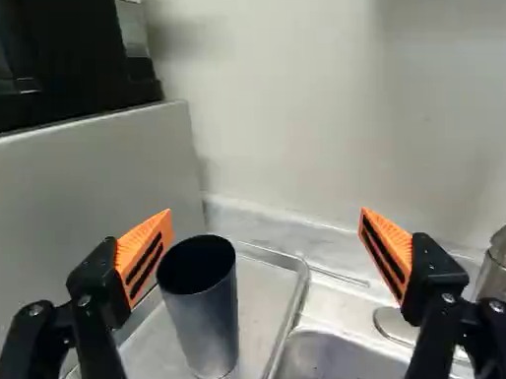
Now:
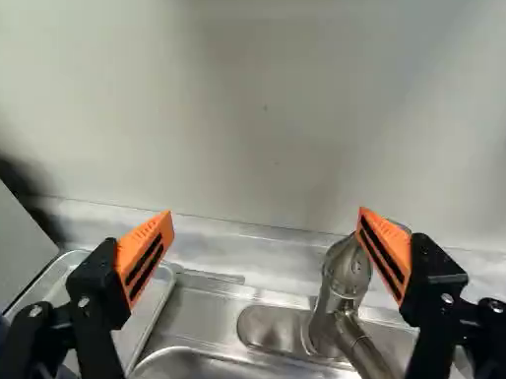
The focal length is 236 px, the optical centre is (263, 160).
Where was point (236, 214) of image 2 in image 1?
hidden
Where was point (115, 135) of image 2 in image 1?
[285, 139]
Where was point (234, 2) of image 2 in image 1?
[419, 44]
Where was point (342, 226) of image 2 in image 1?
[480, 237]
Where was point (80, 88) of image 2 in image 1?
[273, 103]
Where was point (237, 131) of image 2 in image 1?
[394, 138]
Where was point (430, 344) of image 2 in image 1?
on the gripper
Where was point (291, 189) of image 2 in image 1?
[434, 194]
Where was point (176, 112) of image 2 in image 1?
[345, 122]
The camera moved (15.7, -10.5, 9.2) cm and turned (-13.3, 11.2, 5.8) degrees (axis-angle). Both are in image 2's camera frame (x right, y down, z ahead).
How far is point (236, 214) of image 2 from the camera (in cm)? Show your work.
Same point in image 1: hidden, so can't triangulate
Estimated depth ~ 38.6 cm
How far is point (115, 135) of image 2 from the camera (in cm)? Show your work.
Same point in image 1: (285, 139)
Lens distortion: small
Corrected for the turn = (285, 139) rotated by (13.3, -11.2, -5.8) degrees = (233, 82)
Shift in x = 233 - 115 = 118 px
Pixels from centre = 233 - 263 = -30 px
Depth = (focal length * move right - pixels from centre * move ahead) / shift = (236 * 15.7 - (-30) * 9.2) / 118 = (3705.2 - (-276)) / 118 = 3981.2 / 118 = 33.7 cm
